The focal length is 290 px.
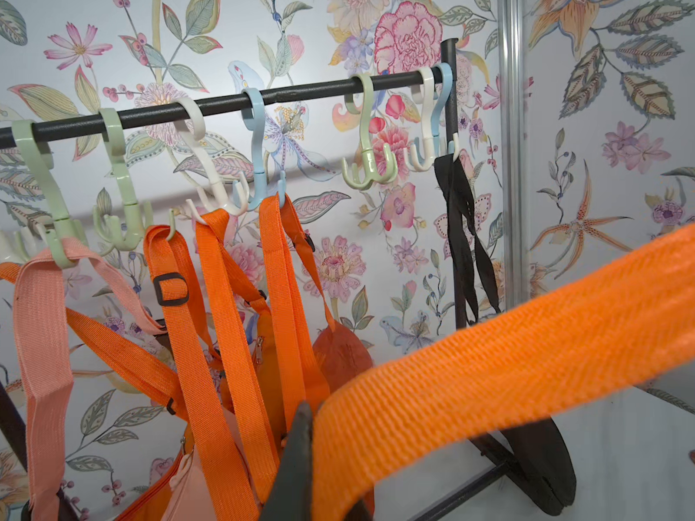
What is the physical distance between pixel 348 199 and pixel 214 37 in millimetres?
359

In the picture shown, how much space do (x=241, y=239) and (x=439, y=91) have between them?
397 millimetres

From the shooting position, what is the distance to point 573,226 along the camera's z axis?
0.695m

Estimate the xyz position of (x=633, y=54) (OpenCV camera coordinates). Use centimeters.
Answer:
(47.5, -32.5, 54.1)

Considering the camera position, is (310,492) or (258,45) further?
(258,45)

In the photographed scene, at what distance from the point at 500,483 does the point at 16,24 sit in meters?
0.948

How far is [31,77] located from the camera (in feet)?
1.217

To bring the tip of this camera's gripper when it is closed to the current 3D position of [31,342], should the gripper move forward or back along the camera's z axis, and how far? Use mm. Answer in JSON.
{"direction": "forward", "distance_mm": 134}

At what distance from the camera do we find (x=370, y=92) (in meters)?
0.356

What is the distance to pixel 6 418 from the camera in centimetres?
26.4

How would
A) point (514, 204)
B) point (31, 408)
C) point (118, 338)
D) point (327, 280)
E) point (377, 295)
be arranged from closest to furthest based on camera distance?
point (31, 408), point (118, 338), point (327, 280), point (377, 295), point (514, 204)

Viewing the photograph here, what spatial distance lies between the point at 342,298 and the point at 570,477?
1.441 feet

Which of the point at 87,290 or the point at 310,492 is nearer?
the point at 310,492

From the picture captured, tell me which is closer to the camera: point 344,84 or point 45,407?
point 45,407

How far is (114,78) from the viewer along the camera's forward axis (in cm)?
41.5

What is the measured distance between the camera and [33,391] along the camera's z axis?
0.733 ft

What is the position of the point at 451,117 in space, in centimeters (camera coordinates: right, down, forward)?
(14.3, -19.0, 42.7)

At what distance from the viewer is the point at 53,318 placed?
0.247m

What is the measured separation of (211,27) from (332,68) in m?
0.221

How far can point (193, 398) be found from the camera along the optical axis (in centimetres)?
26.5

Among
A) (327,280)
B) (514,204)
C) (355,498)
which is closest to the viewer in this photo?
(355,498)

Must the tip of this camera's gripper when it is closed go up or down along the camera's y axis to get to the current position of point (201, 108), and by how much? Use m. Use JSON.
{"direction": "up", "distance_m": 0.198}

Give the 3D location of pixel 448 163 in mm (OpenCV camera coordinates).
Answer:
(131, -122, 405)

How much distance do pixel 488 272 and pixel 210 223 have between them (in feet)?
1.430

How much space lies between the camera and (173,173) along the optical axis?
1.558 ft

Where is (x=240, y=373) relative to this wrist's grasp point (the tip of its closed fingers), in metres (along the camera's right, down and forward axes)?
(-0.099, 0.059, 0.194)

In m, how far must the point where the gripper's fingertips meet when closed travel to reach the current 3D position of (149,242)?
0.272
